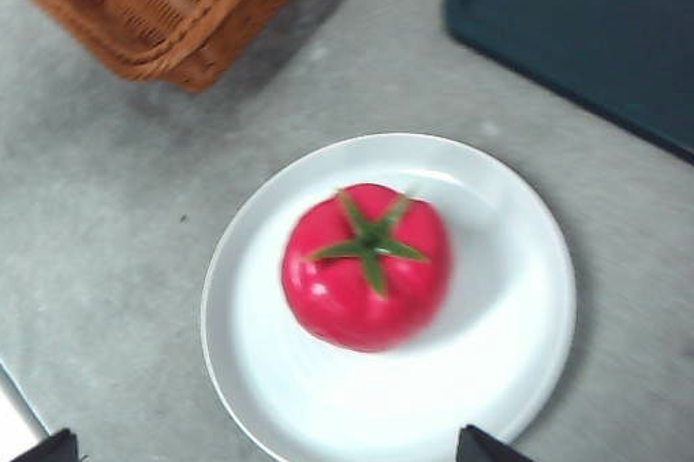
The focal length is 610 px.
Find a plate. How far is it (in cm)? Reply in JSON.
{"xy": [394, 425], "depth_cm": 29.9}
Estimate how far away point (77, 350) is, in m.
0.388
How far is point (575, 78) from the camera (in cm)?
31.8
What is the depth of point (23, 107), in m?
0.484
